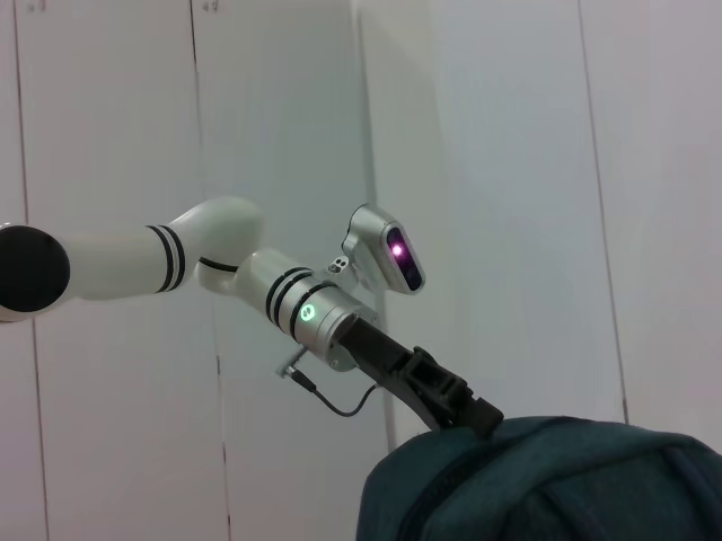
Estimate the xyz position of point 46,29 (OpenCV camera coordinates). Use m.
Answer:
(-0.677, -0.514, 1.453)

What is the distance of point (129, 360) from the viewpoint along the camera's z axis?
1.477m

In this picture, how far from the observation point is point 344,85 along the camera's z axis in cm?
151.9

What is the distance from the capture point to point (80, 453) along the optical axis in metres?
1.463

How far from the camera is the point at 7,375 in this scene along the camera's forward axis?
4.738 ft

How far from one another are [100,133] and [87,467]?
27.99 inches

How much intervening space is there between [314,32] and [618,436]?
1331 mm

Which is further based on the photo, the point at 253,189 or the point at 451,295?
the point at 253,189

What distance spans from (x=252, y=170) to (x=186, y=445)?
0.616 meters

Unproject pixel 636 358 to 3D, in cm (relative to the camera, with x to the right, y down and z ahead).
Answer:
(29.2, 9.3, 75.0)

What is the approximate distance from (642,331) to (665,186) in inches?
6.18

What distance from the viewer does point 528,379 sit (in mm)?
944

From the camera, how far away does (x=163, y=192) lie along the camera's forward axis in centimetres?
148.3

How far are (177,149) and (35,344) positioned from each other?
0.509 m

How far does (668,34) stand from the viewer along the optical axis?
67.7 centimetres

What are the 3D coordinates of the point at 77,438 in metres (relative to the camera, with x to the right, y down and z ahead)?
(-0.617, 0.351, 1.462)

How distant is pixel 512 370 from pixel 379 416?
0.609 m

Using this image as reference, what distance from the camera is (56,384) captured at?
1458mm

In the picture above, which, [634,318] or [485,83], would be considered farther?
[485,83]

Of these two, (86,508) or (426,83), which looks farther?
(86,508)

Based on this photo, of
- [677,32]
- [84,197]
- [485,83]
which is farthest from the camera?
[84,197]

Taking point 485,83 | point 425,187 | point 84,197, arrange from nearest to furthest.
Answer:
1. point 485,83
2. point 425,187
3. point 84,197

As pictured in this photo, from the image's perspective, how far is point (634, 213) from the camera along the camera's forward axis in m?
0.737
